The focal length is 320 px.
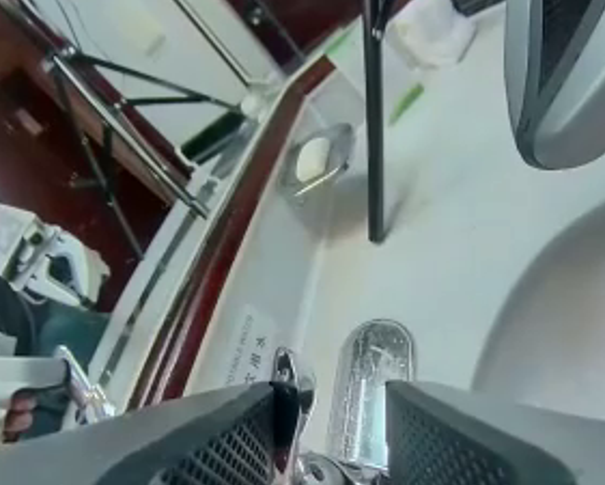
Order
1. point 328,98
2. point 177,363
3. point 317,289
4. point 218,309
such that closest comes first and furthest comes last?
point 177,363 → point 218,309 → point 317,289 → point 328,98

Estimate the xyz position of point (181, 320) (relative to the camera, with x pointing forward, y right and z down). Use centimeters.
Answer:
(22.7, -8.7, 5.6)

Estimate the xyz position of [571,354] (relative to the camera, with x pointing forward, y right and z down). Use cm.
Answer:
(16.0, 16.6, 7.4)

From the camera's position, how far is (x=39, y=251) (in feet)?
1.317

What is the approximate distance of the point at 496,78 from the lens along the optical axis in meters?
0.361

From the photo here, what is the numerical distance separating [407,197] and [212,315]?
0.232 metres

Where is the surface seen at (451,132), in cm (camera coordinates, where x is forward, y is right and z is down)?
(35.5, 18.0, -13.3)

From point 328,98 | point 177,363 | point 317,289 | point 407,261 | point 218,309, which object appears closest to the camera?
point 177,363

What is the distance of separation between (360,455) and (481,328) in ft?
0.408

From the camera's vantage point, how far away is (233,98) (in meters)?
0.769

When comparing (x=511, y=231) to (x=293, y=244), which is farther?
(x=293, y=244)

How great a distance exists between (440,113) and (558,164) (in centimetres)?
35.8

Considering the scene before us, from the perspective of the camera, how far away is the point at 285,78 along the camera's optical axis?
1.405 ft

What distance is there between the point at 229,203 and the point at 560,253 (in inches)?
10.96

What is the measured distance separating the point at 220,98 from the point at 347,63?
459 millimetres

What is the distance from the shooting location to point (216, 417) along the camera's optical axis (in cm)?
9.0

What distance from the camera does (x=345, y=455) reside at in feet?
0.691

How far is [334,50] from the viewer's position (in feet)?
1.367

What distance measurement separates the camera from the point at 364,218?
36.1cm

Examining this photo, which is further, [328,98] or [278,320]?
[328,98]

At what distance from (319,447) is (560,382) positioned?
17.7 cm

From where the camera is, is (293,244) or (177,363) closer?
(177,363)

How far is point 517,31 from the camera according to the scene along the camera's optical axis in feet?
0.321
